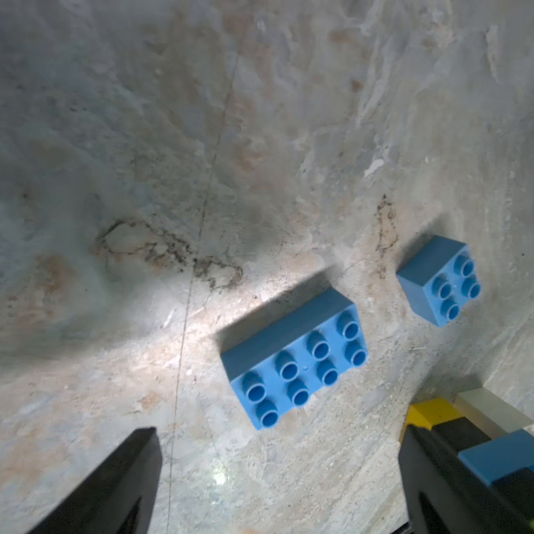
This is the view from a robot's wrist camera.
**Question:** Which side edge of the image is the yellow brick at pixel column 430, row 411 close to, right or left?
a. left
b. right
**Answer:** b

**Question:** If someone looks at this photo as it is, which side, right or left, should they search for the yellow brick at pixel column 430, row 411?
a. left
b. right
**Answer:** b

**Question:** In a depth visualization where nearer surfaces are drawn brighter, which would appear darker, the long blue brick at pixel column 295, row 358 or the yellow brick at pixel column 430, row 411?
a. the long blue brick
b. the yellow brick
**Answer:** b

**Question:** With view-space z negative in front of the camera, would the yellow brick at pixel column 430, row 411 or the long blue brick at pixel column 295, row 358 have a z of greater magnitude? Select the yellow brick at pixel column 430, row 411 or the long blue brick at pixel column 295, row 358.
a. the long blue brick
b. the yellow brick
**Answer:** b

